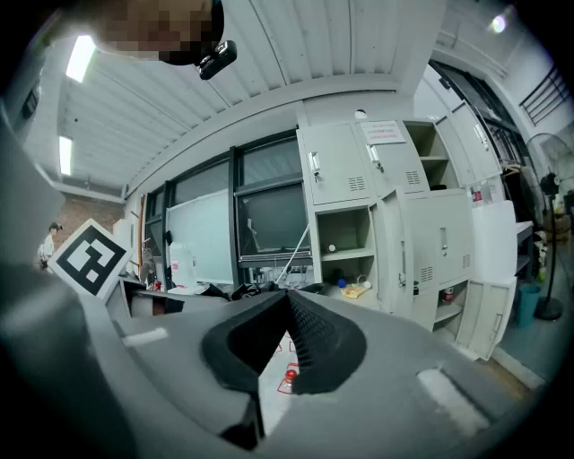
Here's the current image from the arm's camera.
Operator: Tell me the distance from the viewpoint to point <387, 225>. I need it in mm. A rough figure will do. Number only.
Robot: 388
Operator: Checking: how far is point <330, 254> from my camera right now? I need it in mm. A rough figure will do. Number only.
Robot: 664
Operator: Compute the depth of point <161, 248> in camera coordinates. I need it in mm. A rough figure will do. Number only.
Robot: 1811
